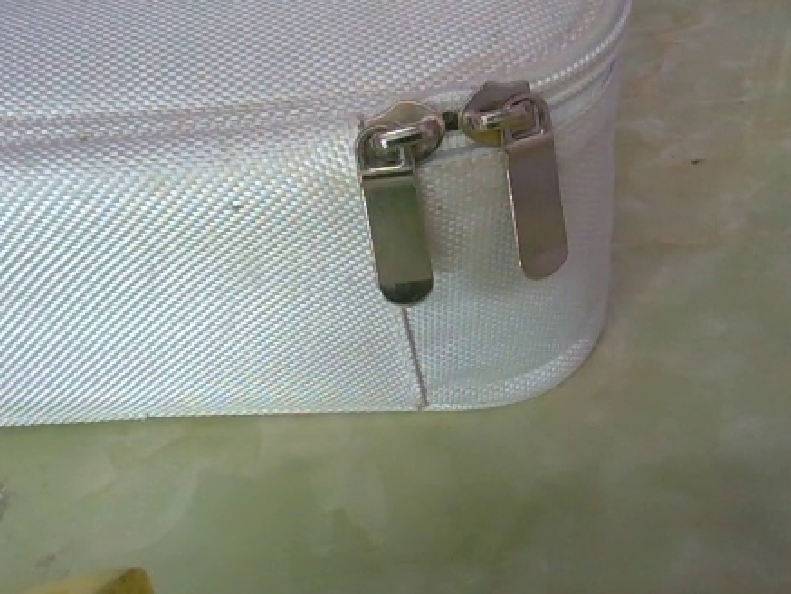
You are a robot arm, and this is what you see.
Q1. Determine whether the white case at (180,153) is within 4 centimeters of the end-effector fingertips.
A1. No.

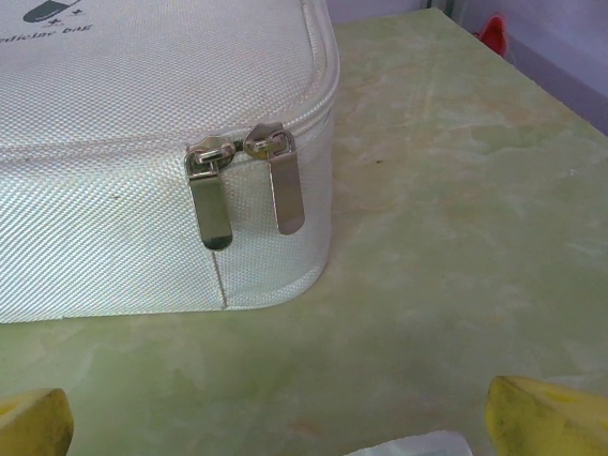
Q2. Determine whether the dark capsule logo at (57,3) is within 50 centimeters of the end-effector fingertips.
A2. Yes.

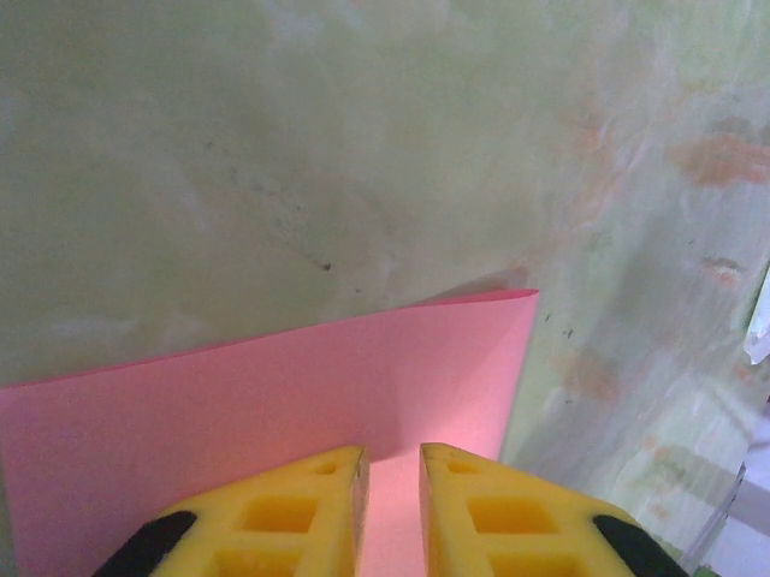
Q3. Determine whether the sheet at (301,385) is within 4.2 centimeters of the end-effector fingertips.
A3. Yes.

